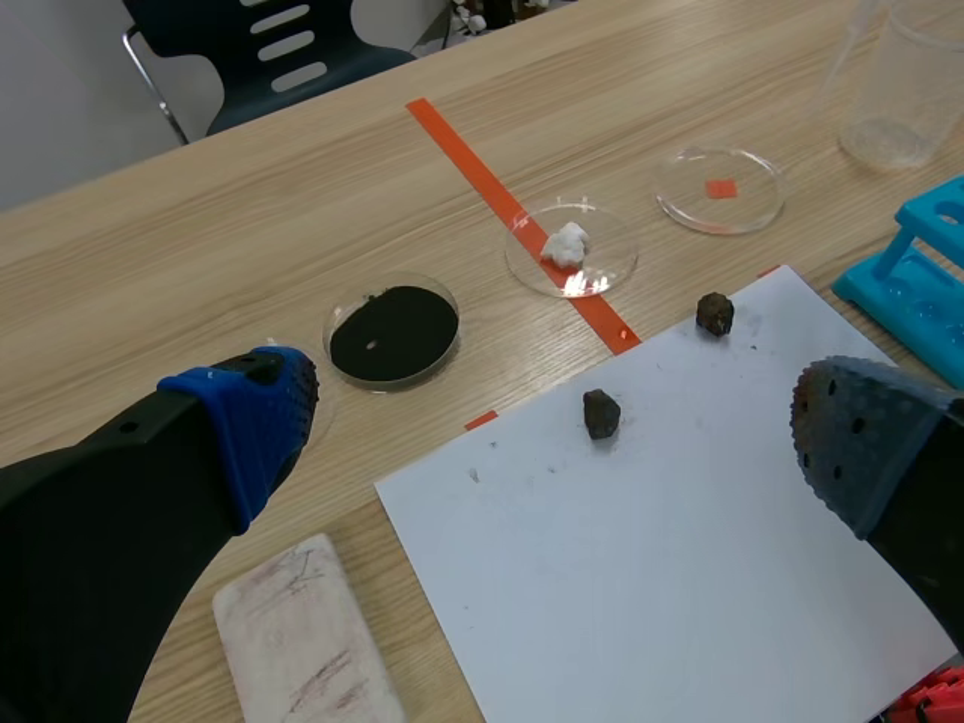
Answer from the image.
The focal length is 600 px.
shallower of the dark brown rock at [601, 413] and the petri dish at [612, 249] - the dark brown rock
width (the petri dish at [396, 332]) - 0.091m
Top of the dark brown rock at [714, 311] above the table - 0.020m
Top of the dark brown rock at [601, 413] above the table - 0.020m
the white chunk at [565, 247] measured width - 0.027m
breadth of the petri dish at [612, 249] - 0.092m
